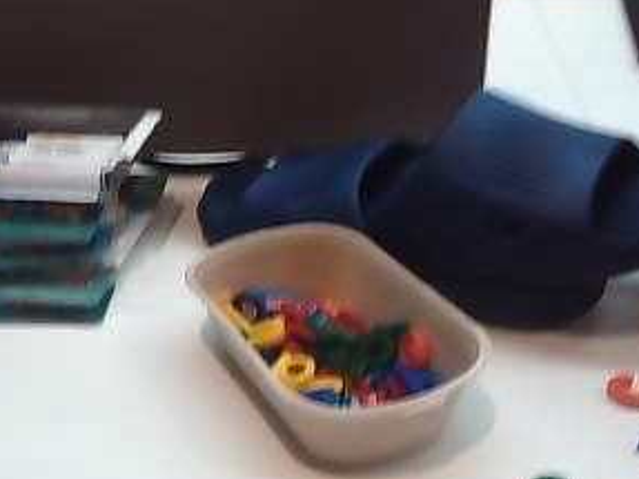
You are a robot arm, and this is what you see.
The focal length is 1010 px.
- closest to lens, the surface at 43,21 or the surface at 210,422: surface at 210,422
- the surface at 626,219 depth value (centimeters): 58.2
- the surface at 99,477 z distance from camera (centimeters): 49.2
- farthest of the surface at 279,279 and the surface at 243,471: surface at 279,279
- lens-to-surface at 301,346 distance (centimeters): 56.7
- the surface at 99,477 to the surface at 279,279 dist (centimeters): 18.4
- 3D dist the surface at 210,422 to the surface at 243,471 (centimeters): 4.5
